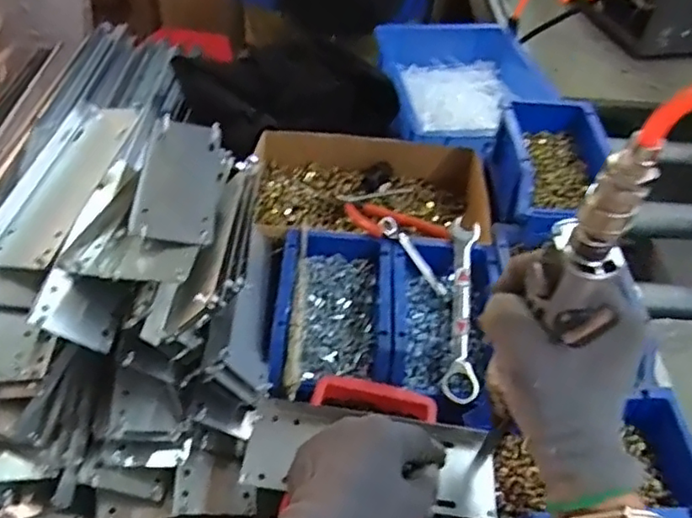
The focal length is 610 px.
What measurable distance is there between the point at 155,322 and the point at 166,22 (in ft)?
5.20

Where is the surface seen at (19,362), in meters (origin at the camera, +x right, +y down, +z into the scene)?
(-0.233, 0.074, 0.433)

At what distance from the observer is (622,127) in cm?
95.9

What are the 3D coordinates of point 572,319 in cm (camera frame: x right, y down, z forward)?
(11.4, 3.1, 30.6)

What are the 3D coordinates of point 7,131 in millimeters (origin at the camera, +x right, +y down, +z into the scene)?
(-399, -151, 717)

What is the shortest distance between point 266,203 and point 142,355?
27.8cm

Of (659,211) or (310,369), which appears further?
(659,211)

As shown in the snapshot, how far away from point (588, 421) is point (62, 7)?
4.549ft

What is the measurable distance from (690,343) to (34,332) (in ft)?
2.05

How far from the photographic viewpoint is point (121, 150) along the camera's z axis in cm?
53.9

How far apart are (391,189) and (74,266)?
0.38 meters

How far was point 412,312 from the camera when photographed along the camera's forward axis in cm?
57.5

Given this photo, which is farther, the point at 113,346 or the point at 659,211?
the point at 659,211

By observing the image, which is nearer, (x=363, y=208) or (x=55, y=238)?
(x=55, y=238)

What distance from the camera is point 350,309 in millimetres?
582

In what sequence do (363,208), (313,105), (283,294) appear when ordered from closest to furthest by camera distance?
(283,294) → (363,208) → (313,105)

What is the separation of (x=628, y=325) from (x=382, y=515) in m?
0.18

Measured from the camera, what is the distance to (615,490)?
11.93 inches

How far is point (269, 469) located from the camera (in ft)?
1.42

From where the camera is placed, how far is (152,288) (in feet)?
1.50

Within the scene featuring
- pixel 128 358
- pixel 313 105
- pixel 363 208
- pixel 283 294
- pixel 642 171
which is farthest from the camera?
pixel 313 105

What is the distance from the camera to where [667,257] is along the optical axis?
996 millimetres

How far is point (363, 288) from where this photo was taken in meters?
0.59
